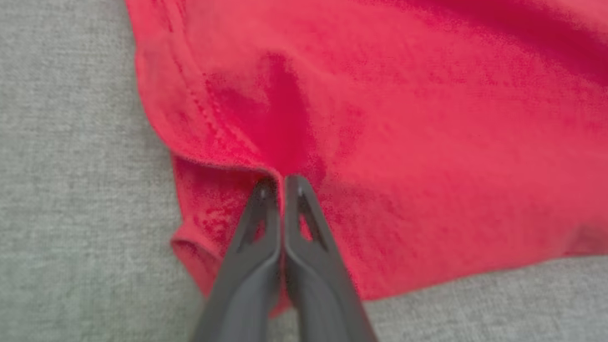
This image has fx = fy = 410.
> From where this photo was taken, how far away is the surface at [202, 102] (cm)? Use a full sentence.
The camera is separated from the surface at [202, 102] by 11.5 cm.
> hey which is further back, the surface at [596, 249] or the surface at [402, 296]
Use a full sentence.
Of the surface at [596, 249] and the surface at [402, 296], the more distant from the viewpoint is the surface at [596, 249].
> What's the distance between the surface at [114, 22] and the surface at [202, 102] (cm)? Use a full sentence.
distance from the surface at [114, 22] to the surface at [202, 102] is roughly 5.6 cm
